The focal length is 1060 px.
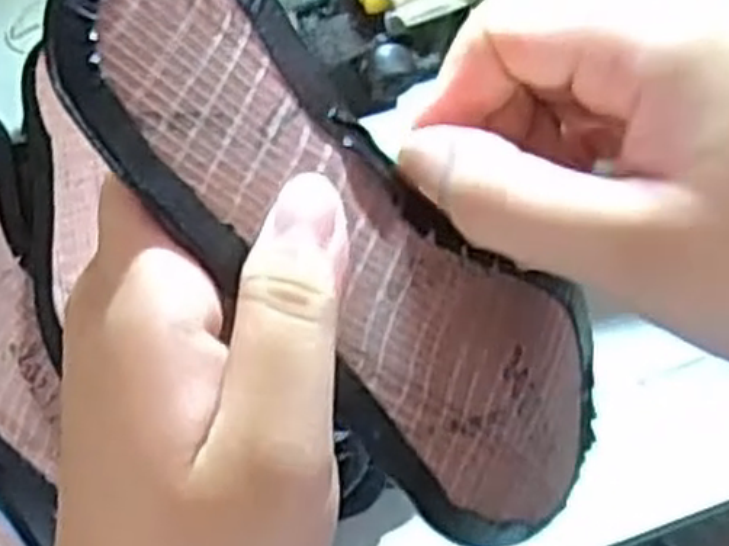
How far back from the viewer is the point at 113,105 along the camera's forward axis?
0.670 ft

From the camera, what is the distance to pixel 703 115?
209 mm

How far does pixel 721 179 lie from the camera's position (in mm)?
210

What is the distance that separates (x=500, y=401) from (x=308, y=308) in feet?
0.254

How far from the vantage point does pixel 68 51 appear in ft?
0.643

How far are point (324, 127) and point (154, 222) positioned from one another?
4.6 cm

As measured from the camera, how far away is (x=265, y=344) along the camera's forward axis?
212 millimetres

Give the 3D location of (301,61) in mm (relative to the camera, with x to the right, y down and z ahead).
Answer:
(-14, -47, 232)

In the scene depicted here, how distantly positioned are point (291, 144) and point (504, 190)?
0.156ft

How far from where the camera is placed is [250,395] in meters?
0.209

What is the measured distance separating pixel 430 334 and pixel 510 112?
0.185 feet

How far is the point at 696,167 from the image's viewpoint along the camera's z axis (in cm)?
21.1

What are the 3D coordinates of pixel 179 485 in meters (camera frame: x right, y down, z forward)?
(-0.036, 0.041, 0.205)

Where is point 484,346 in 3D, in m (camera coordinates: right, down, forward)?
(0.030, 0.018, 0.266)

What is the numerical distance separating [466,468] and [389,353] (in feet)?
0.136

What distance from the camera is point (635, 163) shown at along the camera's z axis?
0.224m

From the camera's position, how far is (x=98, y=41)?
197 millimetres

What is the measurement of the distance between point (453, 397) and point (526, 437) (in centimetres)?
4.0
